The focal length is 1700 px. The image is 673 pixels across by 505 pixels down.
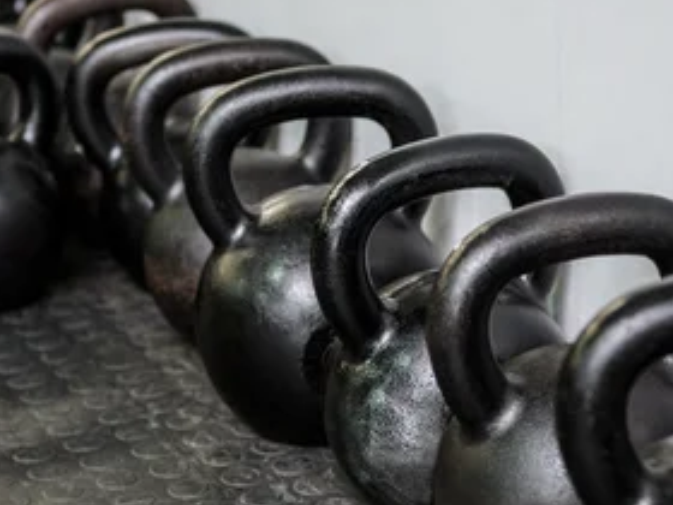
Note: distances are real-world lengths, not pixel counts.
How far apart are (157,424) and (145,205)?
396 mm

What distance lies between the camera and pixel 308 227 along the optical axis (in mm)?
2125

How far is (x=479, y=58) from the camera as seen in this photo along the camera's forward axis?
2393 mm

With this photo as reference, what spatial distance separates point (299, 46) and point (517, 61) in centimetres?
34

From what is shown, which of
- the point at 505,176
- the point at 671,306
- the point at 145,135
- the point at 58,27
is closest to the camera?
the point at 671,306

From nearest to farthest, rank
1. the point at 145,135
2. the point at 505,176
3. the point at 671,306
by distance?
1. the point at 671,306
2. the point at 505,176
3. the point at 145,135

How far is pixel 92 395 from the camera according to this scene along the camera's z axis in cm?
247

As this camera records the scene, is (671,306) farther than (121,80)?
No

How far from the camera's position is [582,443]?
143 centimetres

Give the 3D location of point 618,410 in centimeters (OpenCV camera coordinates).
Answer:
(24, 13, 142)

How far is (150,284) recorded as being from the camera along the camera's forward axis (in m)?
2.49

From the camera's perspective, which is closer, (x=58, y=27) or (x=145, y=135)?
(x=145, y=135)

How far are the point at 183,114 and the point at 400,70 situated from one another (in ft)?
1.16

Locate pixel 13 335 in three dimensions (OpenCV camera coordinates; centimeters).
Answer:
(-52, 13, 271)

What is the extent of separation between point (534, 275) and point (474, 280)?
432 millimetres

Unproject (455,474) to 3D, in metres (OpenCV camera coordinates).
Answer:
(0.12, 0.23, 1.73)

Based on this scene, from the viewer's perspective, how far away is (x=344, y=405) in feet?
6.35

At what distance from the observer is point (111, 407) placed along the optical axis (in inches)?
95.5

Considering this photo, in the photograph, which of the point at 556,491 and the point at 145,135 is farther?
the point at 145,135

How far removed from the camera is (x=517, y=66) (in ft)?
7.57

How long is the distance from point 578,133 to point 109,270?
108 cm

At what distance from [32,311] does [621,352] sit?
1581 mm

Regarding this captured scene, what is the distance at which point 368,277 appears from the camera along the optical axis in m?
1.93
